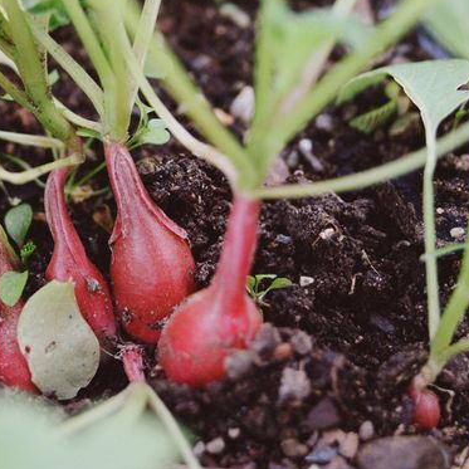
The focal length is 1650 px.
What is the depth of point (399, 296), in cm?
42.0
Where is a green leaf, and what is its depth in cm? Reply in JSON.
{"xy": [38, 448], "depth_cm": 29.7}
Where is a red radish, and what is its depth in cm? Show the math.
Position in the image: (145, 253)
Opposite edges: (122, 145), (157, 338)
Size in the image = √((157 − 122)² + (338 − 145)²) = 196 px
True size ≈ 4.8 cm
Distance from the camera = focal length × true size ÷ size in the image = 1650 × 4.8 ÷ 196 = 40.4 cm
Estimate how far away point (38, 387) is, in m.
0.394
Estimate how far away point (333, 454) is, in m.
0.376
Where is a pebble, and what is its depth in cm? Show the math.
Position in the image: (404, 464)
Opposite edges: (358, 465), (449, 463)
Size in the image = √((449 − 358)² + (465 − 463)²) = 91 px
True size ≈ 2.0 cm
Distance from the camera = focal length × true size ÷ size in the image = 1650 × 2.0 ÷ 91 = 36.3 cm
